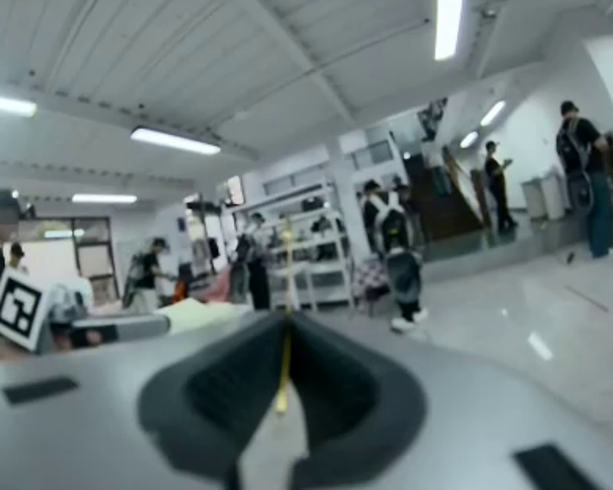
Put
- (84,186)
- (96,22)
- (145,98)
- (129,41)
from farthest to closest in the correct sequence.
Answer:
(84,186), (145,98), (129,41), (96,22)

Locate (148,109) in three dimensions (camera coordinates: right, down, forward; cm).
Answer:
(-182.0, -149.9, 205.7)

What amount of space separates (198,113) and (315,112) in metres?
1.750

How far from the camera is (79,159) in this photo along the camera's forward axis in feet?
8.232

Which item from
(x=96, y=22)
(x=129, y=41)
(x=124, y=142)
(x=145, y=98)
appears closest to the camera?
(x=96, y=22)

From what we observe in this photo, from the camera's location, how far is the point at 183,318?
1444mm

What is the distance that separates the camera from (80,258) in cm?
429.4

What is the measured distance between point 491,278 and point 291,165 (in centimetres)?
457.9

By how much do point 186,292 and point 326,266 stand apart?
2.377 meters

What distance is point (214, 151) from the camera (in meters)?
2.926

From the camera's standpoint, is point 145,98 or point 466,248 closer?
point 145,98

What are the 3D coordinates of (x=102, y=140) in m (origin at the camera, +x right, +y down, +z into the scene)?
(-2.746, -1.294, 2.301)

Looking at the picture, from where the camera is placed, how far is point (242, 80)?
6.870 ft

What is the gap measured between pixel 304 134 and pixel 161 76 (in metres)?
2.616

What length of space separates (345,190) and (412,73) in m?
2.043

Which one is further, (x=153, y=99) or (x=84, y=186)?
(x=84, y=186)

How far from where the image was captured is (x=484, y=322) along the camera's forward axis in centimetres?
191.2

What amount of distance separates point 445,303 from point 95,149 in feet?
16.574

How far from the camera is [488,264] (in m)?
3.035

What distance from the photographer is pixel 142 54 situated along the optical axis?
51.00 inches

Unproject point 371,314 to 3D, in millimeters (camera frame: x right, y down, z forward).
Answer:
(797, 869, 2888)

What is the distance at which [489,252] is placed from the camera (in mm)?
3002

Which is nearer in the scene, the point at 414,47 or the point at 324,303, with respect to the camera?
the point at 414,47
